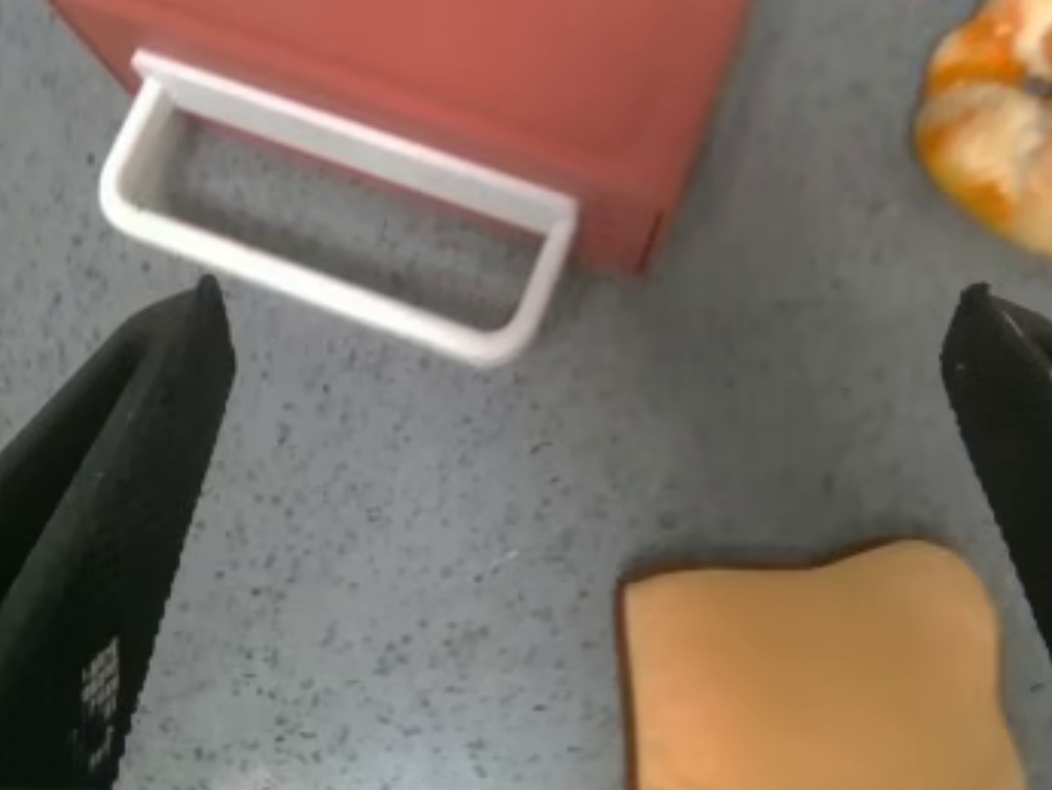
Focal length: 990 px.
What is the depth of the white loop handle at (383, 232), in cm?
32.3
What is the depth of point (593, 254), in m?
0.34
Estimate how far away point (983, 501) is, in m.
0.33
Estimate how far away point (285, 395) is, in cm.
34.6
